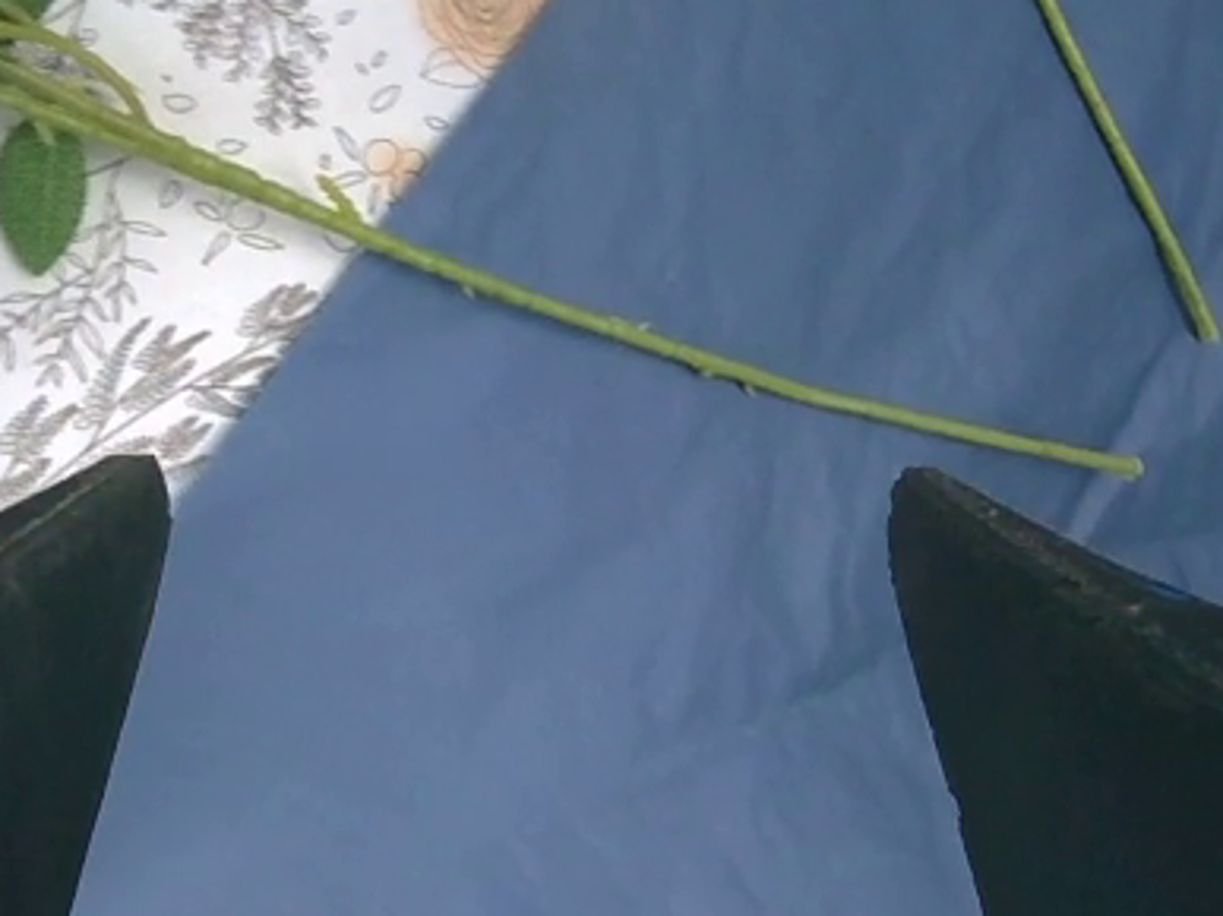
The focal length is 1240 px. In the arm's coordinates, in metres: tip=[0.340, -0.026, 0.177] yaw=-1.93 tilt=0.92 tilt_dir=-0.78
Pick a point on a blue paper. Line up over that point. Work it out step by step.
Blue paper: at (529, 772)
Where the gripper would land: (205, 377)
Error right in the image ≈ 0.086 m
Error up in the image ≈ -0.112 m
Image right, in the arm's axes = (cos(yaw), sin(yaw)) = (cos(-1.93), sin(-1.93)) = (-0.352, -0.936)
Image up, in the arm's axes = (-sin(yaw), cos(yaw)) = (0.936, -0.352)
Move = error right · image right + error up · image up = 0.086 · (-0.352, -0.936) + (-0.112) · (0.936, -0.352) = (-0.135, -0.041) m
Target = tip + move = (0.340, -0.026) + (-0.135, -0.041) = (0.205, -0.067) m
Distance to move = √((-0.135)² + (-0.041)²) = 0.141 m
Lined up already (within 0.02 m)? 0.141 ≥ 0.02, so no
